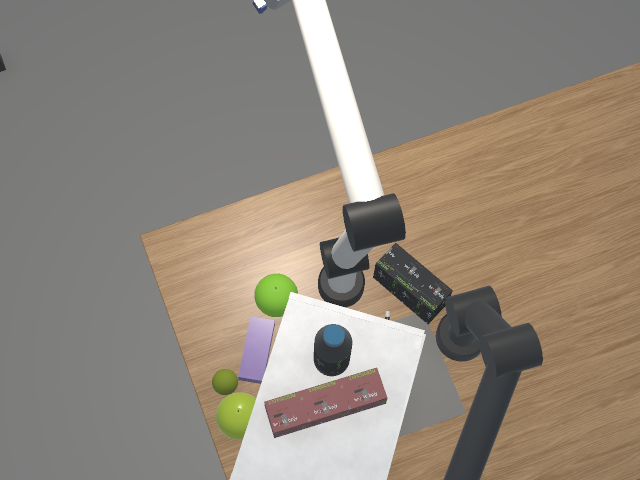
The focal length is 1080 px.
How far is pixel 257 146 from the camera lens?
299.6cm

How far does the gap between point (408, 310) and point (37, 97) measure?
149.3cm

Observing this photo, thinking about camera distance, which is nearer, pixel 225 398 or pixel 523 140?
pixel 225 398

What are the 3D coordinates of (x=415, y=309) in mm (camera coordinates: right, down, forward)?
(178, 130, 2011)

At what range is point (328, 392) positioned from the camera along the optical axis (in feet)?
5.238

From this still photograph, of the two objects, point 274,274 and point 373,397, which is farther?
point 274,274

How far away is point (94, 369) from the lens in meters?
2.751

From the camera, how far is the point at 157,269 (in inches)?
80.92

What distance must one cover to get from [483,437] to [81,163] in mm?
1643

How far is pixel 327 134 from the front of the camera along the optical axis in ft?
9.887

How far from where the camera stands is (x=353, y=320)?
66.04 inches

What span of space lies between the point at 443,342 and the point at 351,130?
1.881 feet

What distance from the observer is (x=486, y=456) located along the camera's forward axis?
5.658ft

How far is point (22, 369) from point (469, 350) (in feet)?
4.258

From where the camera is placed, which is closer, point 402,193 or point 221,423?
point 221,423

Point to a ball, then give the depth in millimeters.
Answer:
(225,381), 1928 millimeters

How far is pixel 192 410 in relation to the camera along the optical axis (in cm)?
271.6

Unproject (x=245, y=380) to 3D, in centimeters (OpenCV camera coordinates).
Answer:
(-13.6, 25.7, 197.1)

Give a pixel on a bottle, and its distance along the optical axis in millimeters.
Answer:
[332,349], 1548 millimeters
